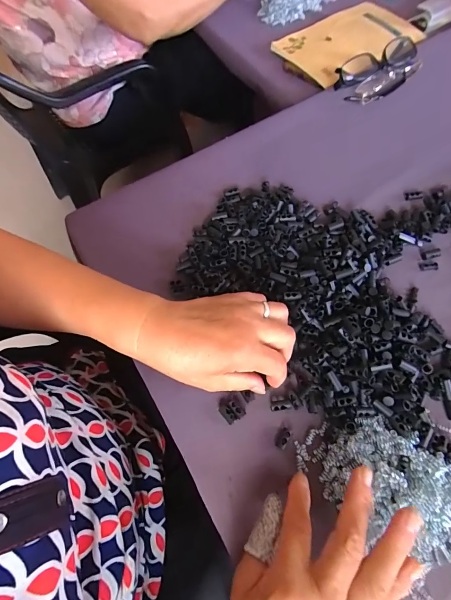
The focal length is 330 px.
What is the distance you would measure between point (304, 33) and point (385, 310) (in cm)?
51.8

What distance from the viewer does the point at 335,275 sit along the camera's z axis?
337 millimetres

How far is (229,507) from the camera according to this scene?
0.927 feet

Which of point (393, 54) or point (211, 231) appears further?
point (393, 54)

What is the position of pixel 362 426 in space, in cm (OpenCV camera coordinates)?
(12.0, 11.1, 28.9)

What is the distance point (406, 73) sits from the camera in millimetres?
475

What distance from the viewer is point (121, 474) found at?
302mm

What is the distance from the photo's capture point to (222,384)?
28.1 centimetres

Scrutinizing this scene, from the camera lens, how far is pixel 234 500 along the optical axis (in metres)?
0.285

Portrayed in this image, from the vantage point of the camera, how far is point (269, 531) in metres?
0.247

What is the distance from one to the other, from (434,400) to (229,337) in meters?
0.205

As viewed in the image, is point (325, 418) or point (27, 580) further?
point (325, 418)

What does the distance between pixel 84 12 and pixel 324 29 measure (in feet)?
1.339

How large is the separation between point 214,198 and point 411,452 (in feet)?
1.090

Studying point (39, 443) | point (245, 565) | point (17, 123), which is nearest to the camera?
point (39, 443)

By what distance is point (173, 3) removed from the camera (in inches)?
18.75

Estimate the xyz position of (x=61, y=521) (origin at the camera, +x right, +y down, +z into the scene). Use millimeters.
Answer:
(-101, 136, 205)

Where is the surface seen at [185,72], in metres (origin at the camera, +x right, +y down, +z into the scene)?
(-0.077, -0.437, 0.639)

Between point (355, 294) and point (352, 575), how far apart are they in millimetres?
226

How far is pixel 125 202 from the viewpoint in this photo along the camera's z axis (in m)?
0.417

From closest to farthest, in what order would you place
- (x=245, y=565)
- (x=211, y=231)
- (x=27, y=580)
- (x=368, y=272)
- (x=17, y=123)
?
1. (x=27, y=580)
2. (x=245, y=565)
3. (x=368, y=272)
4. (x=211, y=231)
5. (x=17, y=123)

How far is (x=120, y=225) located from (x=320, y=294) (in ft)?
0.844

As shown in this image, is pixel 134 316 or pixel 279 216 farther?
pixel 279 216
